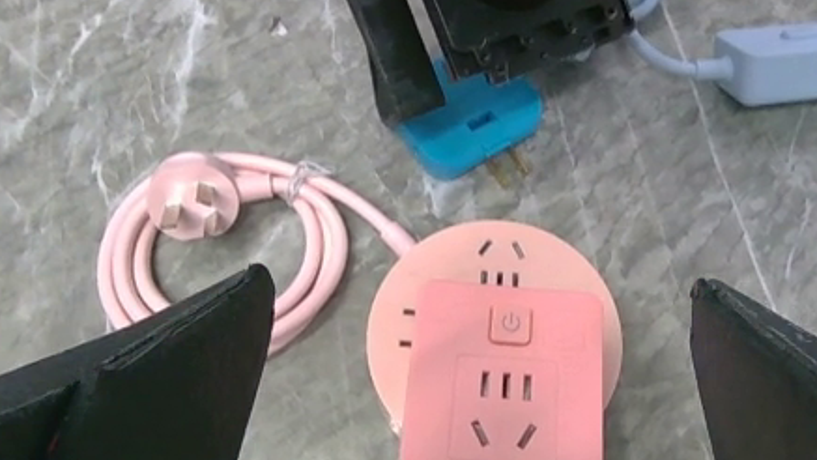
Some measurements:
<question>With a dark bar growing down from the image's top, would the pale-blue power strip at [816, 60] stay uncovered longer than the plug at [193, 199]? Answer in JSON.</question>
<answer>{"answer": "no"}</answer>
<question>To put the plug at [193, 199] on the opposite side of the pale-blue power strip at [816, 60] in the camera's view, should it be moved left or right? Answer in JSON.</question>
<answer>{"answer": "right"}</answer>
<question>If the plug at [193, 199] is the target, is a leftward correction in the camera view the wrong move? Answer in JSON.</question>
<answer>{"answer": "no"}</answer>
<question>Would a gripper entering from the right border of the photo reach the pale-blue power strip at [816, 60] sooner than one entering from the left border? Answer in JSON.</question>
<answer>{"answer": "yes"}</answer>
